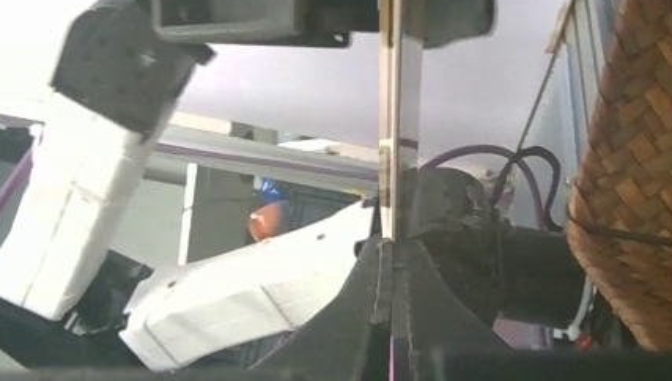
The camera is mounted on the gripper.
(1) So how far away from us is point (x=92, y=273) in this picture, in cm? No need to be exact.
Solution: That's 45 cm.
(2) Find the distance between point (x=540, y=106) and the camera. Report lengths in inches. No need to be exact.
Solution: It's 27 in away.
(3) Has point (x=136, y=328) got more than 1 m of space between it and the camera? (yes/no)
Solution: no
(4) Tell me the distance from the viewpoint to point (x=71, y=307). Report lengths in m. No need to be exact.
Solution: Depth: 0.47 m.
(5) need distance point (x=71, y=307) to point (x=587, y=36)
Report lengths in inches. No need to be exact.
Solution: About 18 in, straight-line.
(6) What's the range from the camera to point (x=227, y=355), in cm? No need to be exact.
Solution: The camera is 47 cm from point (x=227, y=355).
